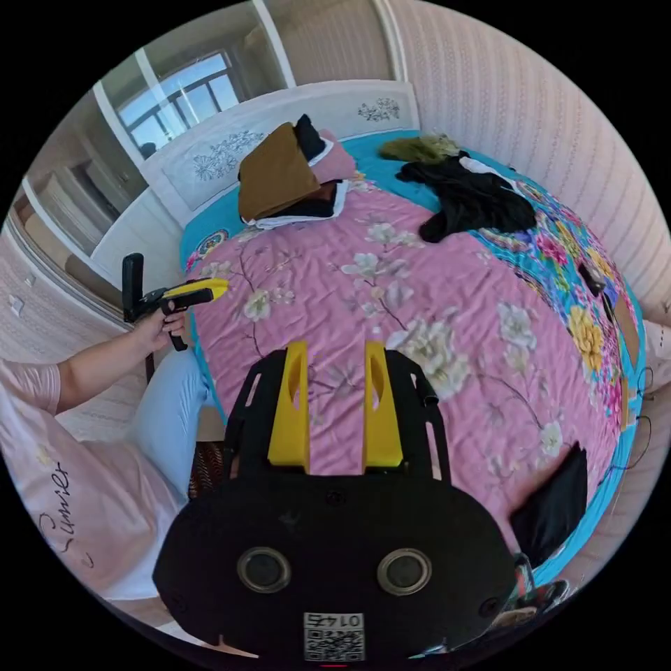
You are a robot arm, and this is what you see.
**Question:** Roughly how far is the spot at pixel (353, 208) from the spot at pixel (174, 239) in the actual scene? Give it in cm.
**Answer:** 122.4

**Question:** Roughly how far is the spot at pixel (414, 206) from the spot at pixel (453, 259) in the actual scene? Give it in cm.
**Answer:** 26.7

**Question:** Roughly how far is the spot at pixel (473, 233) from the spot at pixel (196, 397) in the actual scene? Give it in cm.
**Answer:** 97.1

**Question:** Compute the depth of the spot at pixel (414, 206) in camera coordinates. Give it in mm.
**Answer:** 542

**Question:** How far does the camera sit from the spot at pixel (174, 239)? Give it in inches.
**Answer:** 37.1

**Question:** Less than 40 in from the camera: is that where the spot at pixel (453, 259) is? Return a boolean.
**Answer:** True

